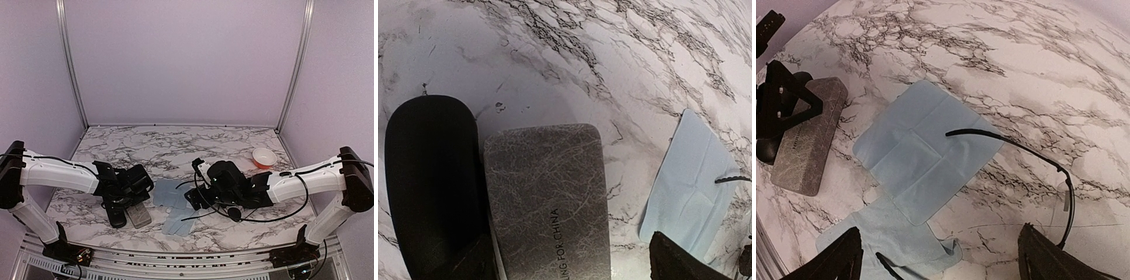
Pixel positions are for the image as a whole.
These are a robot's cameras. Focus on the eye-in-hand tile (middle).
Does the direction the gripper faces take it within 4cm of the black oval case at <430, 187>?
no
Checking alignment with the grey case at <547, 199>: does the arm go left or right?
left
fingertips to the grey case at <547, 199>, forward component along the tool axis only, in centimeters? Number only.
1.7
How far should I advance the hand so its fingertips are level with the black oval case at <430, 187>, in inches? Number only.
0.3
